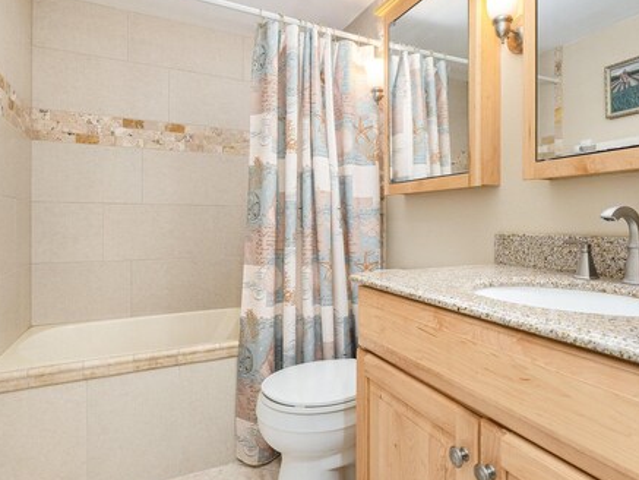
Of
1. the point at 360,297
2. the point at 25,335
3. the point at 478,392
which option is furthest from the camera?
the point at 25,335

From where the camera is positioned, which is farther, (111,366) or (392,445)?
(111,366)

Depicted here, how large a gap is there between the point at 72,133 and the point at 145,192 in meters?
0.47

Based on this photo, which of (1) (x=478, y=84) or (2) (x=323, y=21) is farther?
(2) (x=323, y=21)

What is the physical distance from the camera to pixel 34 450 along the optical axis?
1.66 metres

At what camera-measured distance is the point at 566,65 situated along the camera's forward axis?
1.11 meters

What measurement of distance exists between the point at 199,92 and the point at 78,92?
0.63m

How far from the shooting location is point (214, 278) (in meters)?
2.73

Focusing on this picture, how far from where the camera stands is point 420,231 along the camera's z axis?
5.99 feet

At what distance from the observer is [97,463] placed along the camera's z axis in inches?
68.1

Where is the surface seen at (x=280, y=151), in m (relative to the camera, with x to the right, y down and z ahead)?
(-0.16, -0.39, 1.85)

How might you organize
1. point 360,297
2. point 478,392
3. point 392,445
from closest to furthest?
1. point 478,392
2. point 392,445
3. point 360,297

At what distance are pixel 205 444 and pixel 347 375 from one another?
72cm

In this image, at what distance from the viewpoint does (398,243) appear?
1.99 m

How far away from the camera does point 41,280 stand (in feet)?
7.84

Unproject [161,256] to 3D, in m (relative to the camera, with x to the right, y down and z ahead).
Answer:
(-0.91, 0.09, 2.61)

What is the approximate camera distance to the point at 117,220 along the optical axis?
8.26 ft

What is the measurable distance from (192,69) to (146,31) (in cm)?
30

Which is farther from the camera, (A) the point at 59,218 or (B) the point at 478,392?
(A) the point at 59,218

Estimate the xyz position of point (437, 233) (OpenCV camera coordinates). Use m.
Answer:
(0.50, -0.03, 1.71)

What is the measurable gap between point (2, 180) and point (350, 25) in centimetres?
187

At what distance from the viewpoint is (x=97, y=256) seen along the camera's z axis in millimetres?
2486

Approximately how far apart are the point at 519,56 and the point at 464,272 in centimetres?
74
